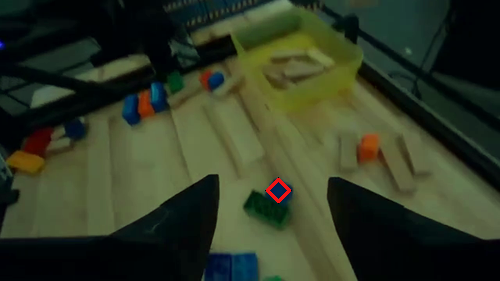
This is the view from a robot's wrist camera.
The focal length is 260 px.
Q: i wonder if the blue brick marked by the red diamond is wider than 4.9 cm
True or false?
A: False
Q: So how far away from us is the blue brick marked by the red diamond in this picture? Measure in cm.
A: About 37.7 cm
